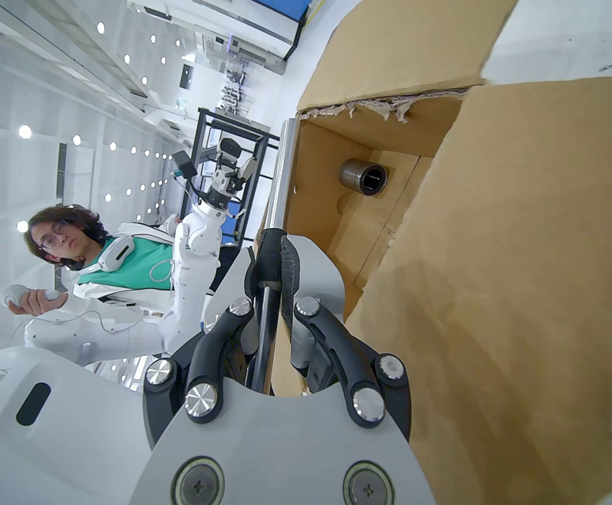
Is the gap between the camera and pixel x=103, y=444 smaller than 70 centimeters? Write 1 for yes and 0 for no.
1
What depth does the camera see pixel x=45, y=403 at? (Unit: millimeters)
305
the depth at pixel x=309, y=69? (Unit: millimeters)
2893
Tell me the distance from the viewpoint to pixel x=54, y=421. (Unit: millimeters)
294
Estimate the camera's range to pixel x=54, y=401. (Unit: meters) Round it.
0.31
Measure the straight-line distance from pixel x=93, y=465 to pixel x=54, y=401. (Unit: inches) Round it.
4
